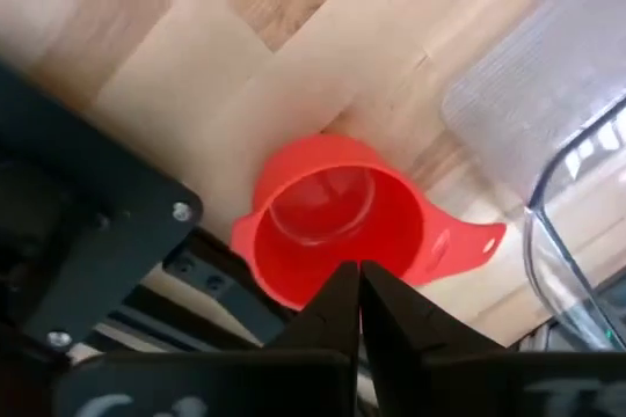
how far is the red cup @ column 332, row 220 in front of gripper along the direction its pointing
Answer: Roughly 0.112 meters.
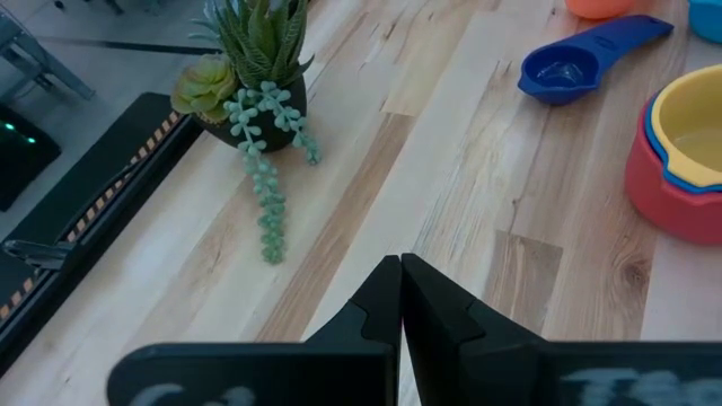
how far is the red cup @ column 666, row 197 in front of gripper along the direction its pointing
Answer: Roughly 0.073 meters.
